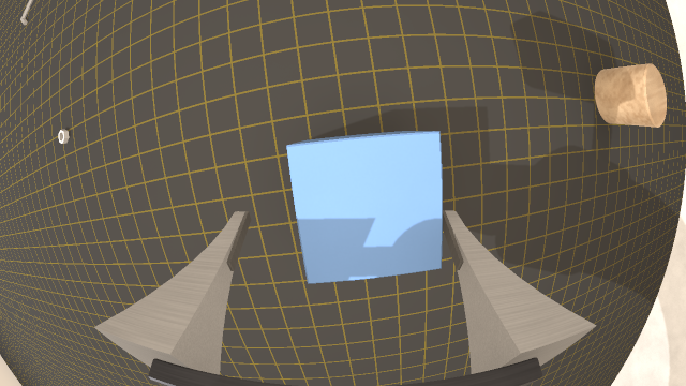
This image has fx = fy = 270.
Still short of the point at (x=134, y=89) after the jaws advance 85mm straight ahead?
no
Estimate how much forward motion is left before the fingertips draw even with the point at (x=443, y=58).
approximately 69mm
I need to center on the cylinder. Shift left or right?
right
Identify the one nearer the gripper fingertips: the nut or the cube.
the cube
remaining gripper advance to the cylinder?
approximately 42mm
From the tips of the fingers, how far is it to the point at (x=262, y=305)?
approximately 98mm
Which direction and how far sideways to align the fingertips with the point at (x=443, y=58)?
51mm right
